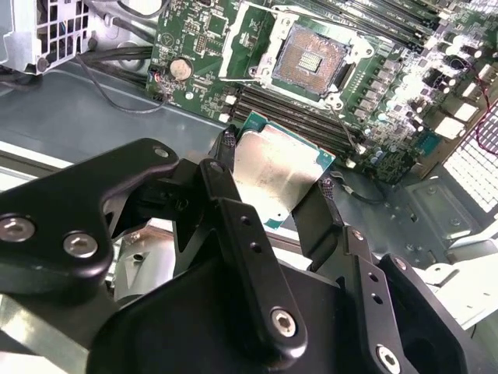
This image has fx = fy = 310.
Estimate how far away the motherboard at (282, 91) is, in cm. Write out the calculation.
True span ≈ 32.5 cm
Opposite edges: (148, 91), (482, 91)
Span in pixels = 482 - 148 = 334 px
Depth = focal length · true span / span in pixels = 310 · 32.5 / 334 = 30.2 cm
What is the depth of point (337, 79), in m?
0.300
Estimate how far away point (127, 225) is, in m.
0.102
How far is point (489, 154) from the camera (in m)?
0.264
